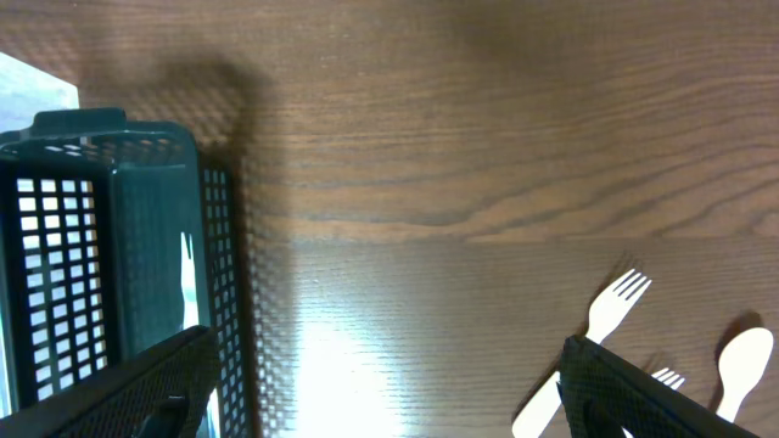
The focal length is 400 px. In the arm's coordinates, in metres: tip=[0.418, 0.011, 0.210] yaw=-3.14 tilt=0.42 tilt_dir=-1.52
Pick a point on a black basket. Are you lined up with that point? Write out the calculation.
Black basket: at (117, 196)
Going straight down, the gripper lands at: (392, 259)
Gap right in the image ≈ -0.220 m
Gap up in the image ≈ 0.047 m
Image right, in the arm's axes = (cos(yaw), sin(yaw)) = (cos(-3.14), sin(-3.14)) = (-1.000, -0.002)
Image up, in the arm's axes = (-sin(yaw), cos(yaw)) = (0.002, -1.000)
Move = gap right * image right + gap up * image up = -0.220 * (-1.000, -0.002) + 0.047 * (0.002, -1.000) = (0.220, -0.047) m
Target = tip + move = (0.418, 0.011) + (0.220, -0.047) = (0.638, -0.036) m
Length of the move = sqrt(0.220^2 + (-0.047)^2) = 0.225 m
Lined up (within 0.02 m)? 0.225 >= 0.02, so no
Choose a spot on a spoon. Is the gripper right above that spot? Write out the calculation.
Spoon: at (745, 354)
Going straight down, the gripper lands at: (392, 259)
Gap right in the image ≈ 0.275 m
Gap up in the image ≈ -0.070 m
Image right, in the arm's axes = (cos(yaw), sin(yaw)) = (cos(-3.14), sin(-3.14)) = (-1.000, -0.002)
Image up, in the arm's axes = (-sin(yaw), cos(yaw)) = (0.002, -1.000)
Move = gap right * image right + gap up * image up = 0.275 * (-1.000, -0.002) + (-0.070) * (0.002, -1.000) = (-0.275, 0.069) m
Target = tip + move = (0.418, 0.011) + (-0.275, 0.069) = (0.143, 0.080) m
Length of the move = sqrt((-0.275)^2 + 0.069^2) = 0.284 m
Lined up (within 0.02 m)? 0.284 >= 0.02, so no
